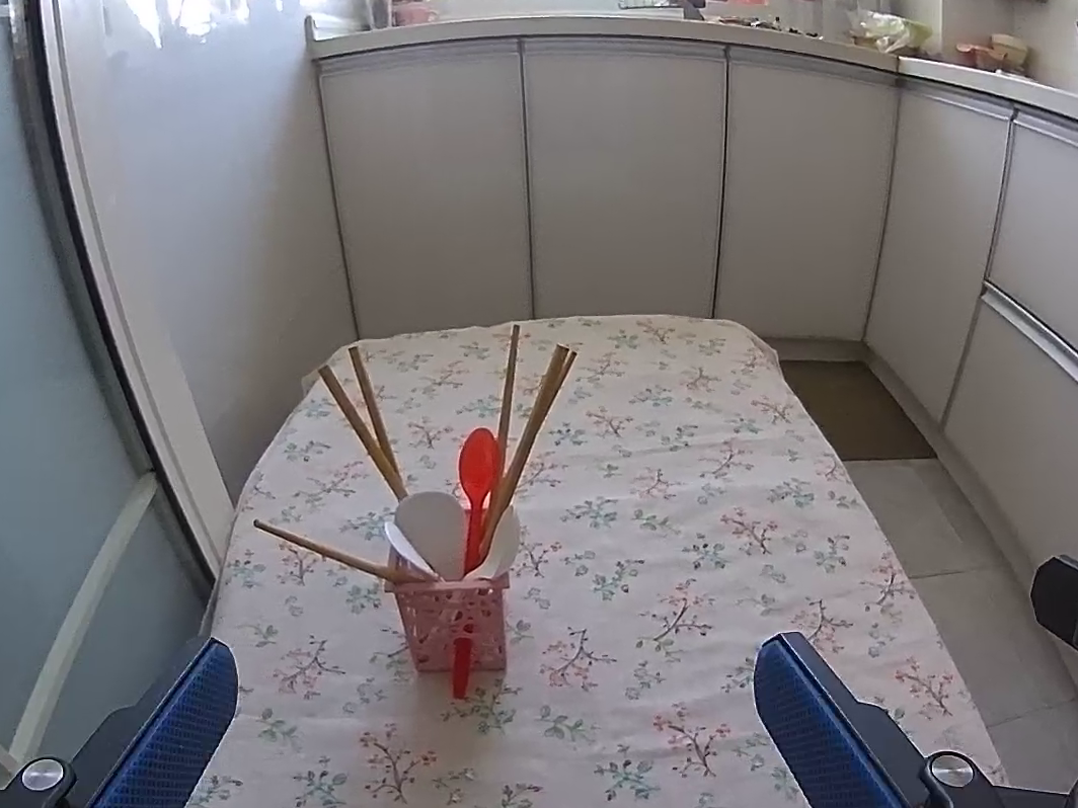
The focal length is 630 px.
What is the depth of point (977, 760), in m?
0.315
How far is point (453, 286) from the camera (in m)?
1.294
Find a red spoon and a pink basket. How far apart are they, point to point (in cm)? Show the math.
Red spoon: pixel (480, 455), depth ≈ 40.4 cm
Pink basket: pixel (435, 610), depth ≈ 39.0 cm
Offset in the image plane ≈ 10.3 cm
Depth offset = 40.4 - 39.0 = 1.4 cm
Total distance = √(offset in the image plane² + depth offset²) = √(10.3² + 1.4²) = 10.4 cm
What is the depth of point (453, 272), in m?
1.277
